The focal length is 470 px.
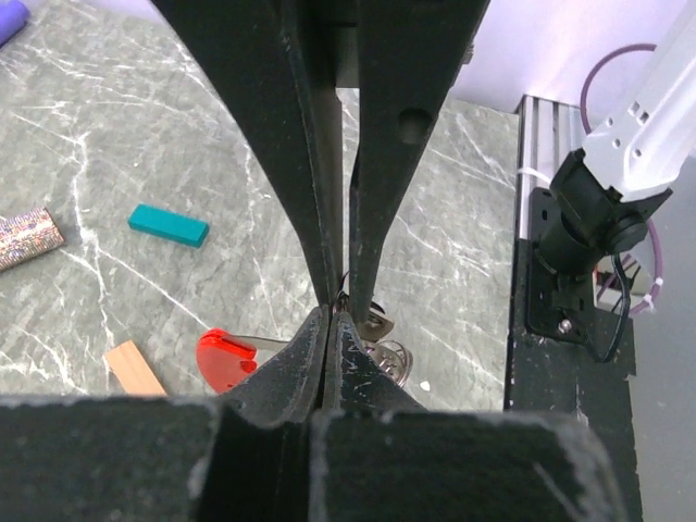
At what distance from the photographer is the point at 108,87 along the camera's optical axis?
594 millimetres

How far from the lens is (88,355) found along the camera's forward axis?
1.327 ft

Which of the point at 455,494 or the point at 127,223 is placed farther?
the point at 127,223

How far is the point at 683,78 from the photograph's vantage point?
30.6 cm

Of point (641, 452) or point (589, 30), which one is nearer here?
point (641, 452)

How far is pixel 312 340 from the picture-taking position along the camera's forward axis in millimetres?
112

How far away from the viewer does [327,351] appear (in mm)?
106

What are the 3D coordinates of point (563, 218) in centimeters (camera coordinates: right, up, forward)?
(21.4, 4.3, 46.3)

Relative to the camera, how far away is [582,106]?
25.31 inches

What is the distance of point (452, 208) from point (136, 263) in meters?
0.347

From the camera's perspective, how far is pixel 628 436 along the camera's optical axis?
41.3 cm

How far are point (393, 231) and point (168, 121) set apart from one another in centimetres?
30.7

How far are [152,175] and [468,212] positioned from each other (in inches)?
14.16

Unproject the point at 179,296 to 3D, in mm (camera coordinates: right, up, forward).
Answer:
(-159, -33, 445)

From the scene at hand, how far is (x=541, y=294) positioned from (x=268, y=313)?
27.7cm

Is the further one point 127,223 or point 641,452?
point 127,223

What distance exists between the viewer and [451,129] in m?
0.625

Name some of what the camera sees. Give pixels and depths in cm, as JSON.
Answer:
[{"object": "teal block", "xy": [169, 224], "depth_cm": 47.4}, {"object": "tan wooden block", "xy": [134, 369], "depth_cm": 38.8}]
